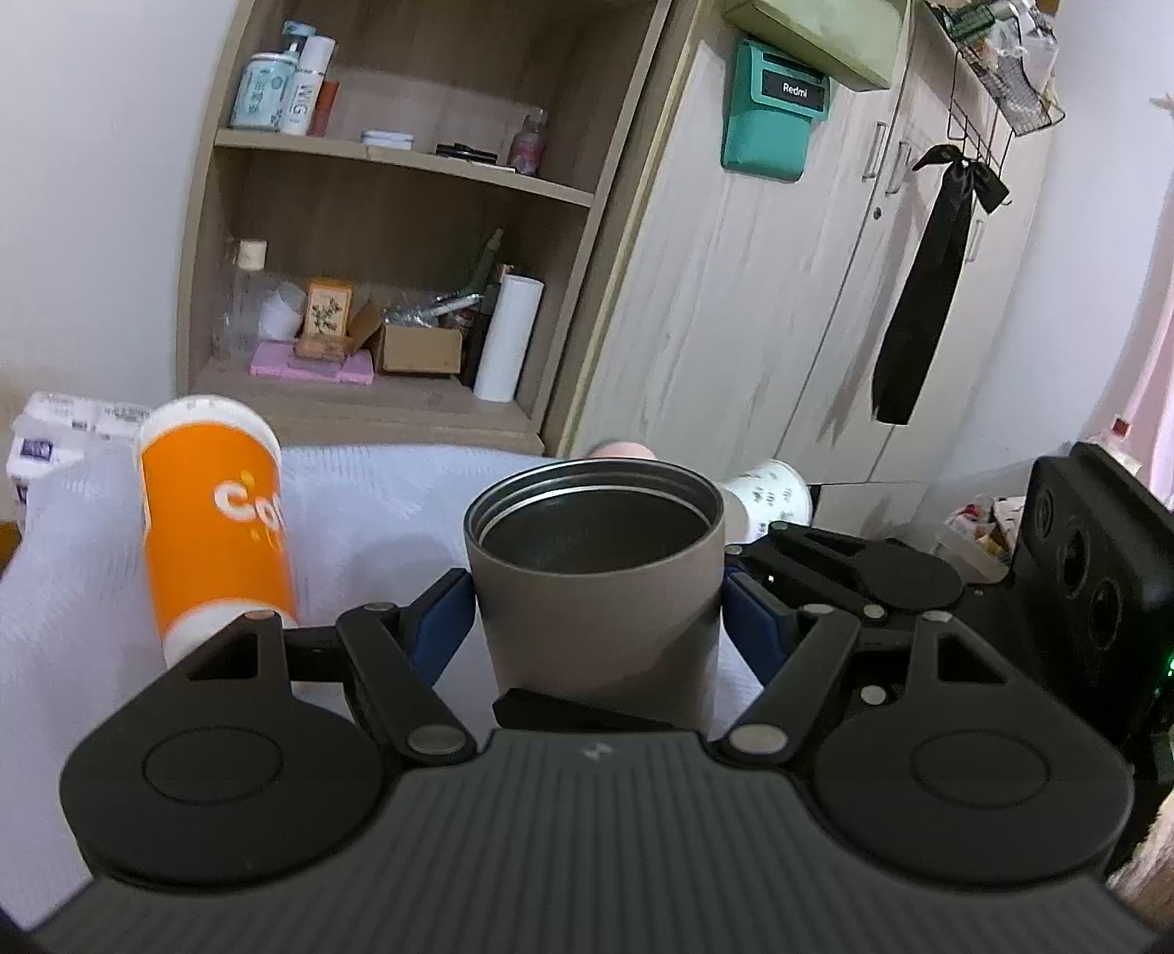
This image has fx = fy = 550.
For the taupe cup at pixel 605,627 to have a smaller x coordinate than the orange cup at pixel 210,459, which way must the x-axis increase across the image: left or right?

Left.

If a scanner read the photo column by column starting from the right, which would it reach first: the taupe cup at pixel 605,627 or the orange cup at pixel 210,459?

The taupe cup.

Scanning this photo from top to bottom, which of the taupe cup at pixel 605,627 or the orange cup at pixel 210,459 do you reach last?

The taupe cup.

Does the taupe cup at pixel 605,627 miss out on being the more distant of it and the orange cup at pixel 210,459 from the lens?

Yes.

